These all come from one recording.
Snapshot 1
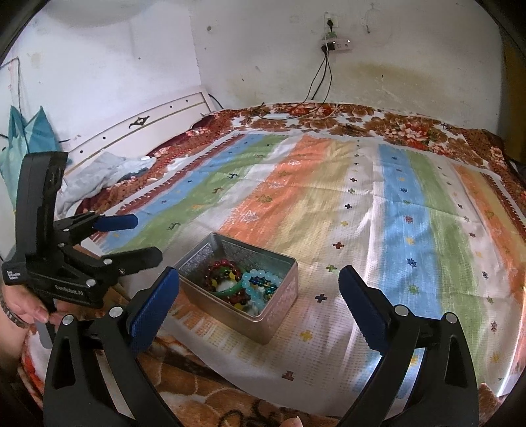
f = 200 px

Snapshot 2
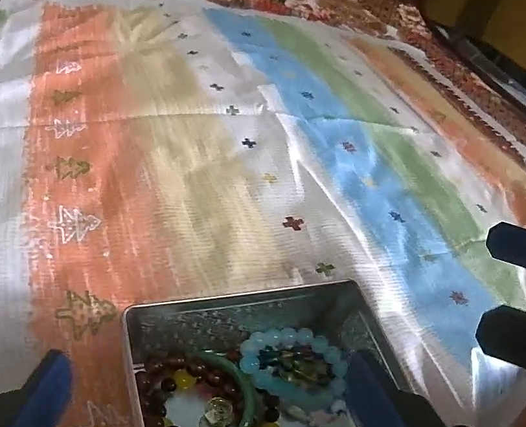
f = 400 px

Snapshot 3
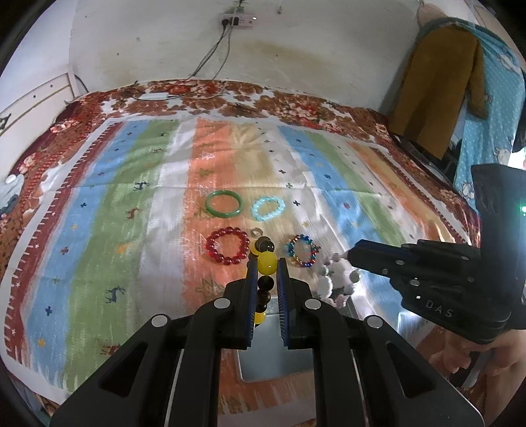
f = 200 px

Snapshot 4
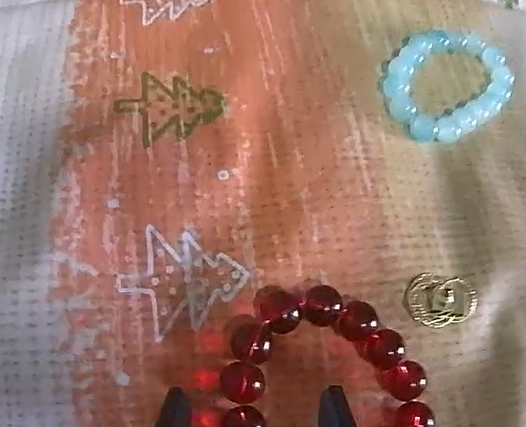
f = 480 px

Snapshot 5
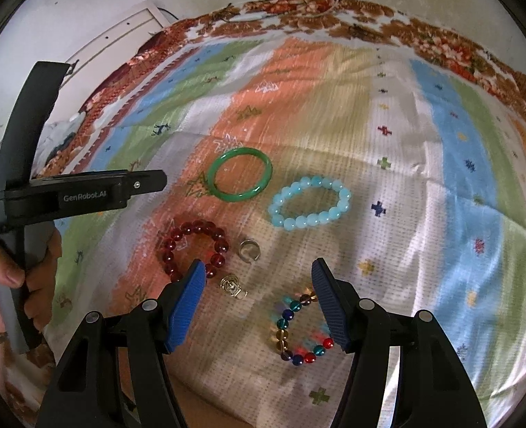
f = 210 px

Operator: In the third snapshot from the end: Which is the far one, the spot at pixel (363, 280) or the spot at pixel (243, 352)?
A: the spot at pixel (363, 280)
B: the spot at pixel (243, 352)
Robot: A
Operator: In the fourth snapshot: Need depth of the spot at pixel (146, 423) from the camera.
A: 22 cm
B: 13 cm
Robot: B
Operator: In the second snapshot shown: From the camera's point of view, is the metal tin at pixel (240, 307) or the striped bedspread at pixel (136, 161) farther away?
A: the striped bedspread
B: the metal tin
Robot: A
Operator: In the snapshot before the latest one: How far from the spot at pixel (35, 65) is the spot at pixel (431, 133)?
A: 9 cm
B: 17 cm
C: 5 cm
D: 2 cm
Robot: B
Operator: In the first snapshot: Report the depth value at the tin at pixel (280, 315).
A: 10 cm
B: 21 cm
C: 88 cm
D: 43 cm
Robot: B
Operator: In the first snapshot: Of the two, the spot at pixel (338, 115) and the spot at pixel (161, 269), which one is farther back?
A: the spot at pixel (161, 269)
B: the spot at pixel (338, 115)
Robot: B
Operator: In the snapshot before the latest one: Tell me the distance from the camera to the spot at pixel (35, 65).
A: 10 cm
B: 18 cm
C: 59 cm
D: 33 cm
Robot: B
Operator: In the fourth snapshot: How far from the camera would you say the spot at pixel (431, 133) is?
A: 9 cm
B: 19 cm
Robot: B
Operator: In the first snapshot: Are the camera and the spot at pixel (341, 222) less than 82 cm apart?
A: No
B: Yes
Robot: B
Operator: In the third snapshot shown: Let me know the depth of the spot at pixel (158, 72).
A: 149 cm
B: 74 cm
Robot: B
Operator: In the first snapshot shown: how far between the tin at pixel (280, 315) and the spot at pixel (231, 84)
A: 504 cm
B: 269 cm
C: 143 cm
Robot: C
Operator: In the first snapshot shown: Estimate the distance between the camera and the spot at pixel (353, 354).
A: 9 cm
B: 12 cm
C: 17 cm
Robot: C
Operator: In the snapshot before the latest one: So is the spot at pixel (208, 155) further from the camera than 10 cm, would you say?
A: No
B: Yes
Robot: B
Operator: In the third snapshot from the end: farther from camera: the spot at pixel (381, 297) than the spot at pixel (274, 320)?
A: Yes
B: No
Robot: A
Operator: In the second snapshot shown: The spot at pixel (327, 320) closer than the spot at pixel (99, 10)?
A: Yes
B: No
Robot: A
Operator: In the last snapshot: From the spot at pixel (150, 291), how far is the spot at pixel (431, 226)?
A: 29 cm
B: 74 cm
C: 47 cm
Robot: A
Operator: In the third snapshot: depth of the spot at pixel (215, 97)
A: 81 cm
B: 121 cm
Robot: A
